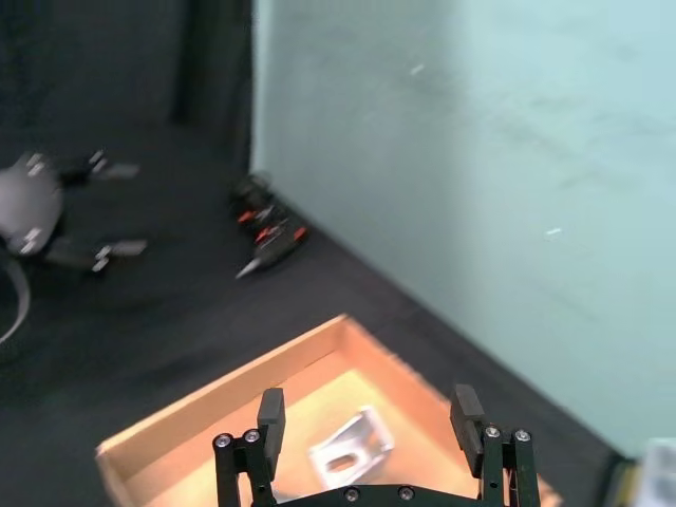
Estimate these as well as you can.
The nearer to the camera, of the box wall at 227,389 and the surface at 170,312, is the box wall at 227,389.
The front-to-back separation from the surface at 392,433 back to the surface at 552,71 is 0.223 meters.
In this image, the depth of the surface at 342,373 is roughly 0.362 meters.
The Euclidean distance from the surface at 552,71 to the box wall at 227,389 measures 0.560 meters.
Of the pair the surface at 244,246 and the surface at 74,43, the one farther out is the surface at 74,43.
The Euclidean distance from the surface at 74,43 to the surface at 170,312 measures 0.579 meters.
Along the camera's viewing axis, the surface at 559,297 is 0.625 meters out.
